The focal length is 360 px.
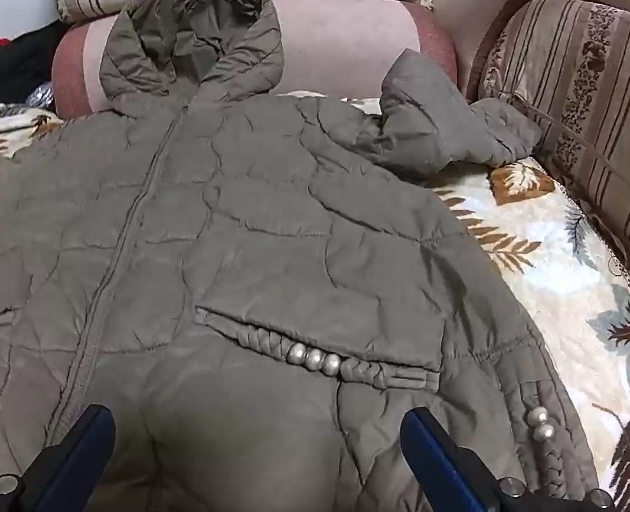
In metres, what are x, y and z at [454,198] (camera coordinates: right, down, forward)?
(0.157, -0.067, 0.382)

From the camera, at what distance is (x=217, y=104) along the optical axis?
452 millimetres

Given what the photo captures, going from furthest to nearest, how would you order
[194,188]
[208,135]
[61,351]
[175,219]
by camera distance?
[208,135] → [194,188] → [175,219] → [61,351]

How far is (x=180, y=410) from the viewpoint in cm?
14.6

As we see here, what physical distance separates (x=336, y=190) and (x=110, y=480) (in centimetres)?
27.1

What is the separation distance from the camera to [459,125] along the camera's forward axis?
35.2 centimetres

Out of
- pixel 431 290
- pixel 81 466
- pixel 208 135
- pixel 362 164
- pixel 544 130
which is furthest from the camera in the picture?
pixel 544 130

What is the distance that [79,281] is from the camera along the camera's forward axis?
20.6 centimetres

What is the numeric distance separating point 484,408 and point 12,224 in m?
0.390

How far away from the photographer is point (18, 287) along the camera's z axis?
0.628ft

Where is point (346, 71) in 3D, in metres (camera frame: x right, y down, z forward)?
(0.068, -0.342, 0.611)

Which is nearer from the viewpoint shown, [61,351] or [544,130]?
[61,351]

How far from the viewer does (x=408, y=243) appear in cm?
25.2

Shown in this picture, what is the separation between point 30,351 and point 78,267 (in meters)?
0.078

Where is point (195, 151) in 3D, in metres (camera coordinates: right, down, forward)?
(-0.124, -0.115, 0.364)

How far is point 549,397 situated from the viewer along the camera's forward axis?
0.150 m

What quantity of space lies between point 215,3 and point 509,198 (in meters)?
0.527

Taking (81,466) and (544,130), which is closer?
(81,466)

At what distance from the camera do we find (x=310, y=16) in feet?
1.855

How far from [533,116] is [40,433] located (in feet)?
2.382

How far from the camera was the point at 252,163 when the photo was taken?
348 millimetres

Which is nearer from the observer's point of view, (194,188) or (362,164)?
(194,188)

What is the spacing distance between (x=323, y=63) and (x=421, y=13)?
27.3 centimetres
